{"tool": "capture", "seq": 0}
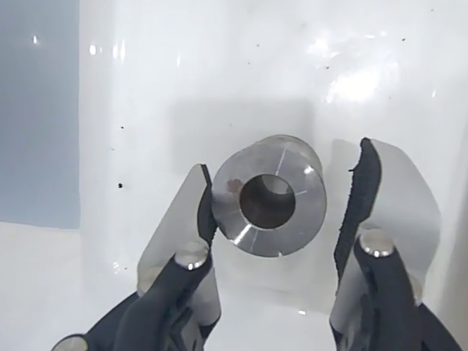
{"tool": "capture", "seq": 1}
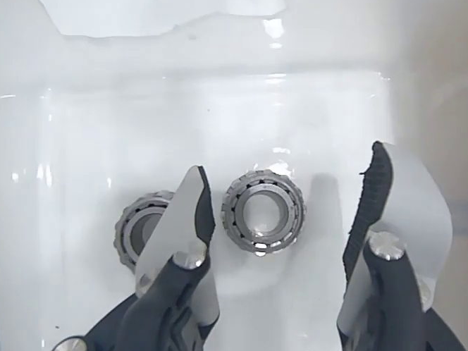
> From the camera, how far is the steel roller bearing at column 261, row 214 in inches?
6.0
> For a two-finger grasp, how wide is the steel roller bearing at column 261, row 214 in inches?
1.4
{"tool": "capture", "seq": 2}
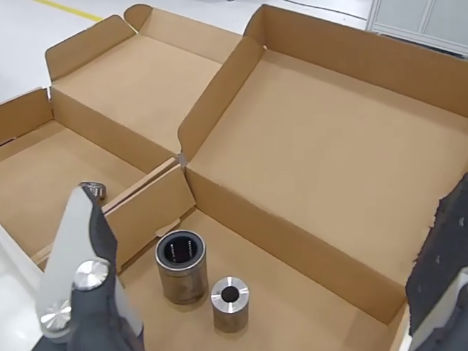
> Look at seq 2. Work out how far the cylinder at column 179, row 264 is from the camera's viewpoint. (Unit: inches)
13.3
